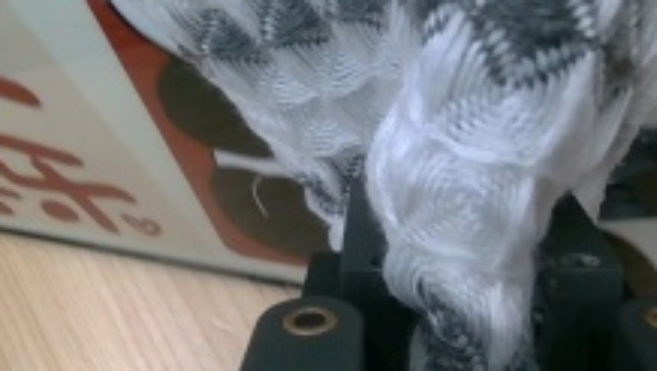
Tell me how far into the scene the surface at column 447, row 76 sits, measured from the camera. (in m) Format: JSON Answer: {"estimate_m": 0.066}
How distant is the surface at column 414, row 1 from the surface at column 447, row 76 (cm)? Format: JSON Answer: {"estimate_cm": 0.9}
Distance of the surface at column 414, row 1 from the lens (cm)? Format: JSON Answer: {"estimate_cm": 6.7}
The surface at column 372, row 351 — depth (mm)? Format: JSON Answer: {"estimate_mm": 79}
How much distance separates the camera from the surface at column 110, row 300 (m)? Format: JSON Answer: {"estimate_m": 0.227}
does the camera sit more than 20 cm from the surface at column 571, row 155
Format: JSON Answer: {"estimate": false}
